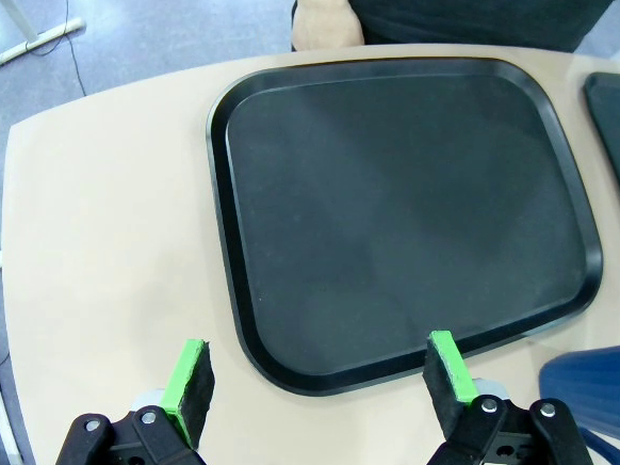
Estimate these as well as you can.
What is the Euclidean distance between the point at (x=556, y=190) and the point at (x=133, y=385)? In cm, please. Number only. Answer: 41.5
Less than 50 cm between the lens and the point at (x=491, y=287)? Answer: Yep.
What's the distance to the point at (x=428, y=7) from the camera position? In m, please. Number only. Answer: 0.357
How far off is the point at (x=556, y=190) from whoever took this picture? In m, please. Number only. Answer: 0.325
